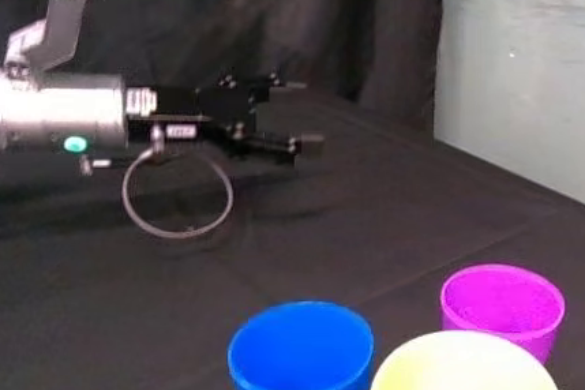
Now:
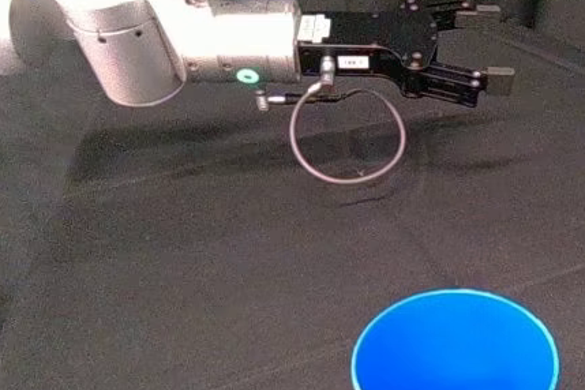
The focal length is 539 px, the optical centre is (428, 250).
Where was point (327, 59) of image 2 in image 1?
[157, 128]
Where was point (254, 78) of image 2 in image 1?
[81, 147]
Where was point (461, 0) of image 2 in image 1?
[273, 78]
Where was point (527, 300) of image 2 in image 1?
hidden
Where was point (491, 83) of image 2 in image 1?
[305, 148]
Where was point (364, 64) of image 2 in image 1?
[191, 133]
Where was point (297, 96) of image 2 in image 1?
[124, 160]
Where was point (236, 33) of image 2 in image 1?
[64, 106]
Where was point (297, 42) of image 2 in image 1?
[126, 114]
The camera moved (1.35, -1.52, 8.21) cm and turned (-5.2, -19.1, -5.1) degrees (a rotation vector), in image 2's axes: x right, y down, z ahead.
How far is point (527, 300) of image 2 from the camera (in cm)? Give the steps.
In image 1: hidden, so can't triangulate
Depth by eye ~ 31.0 cm
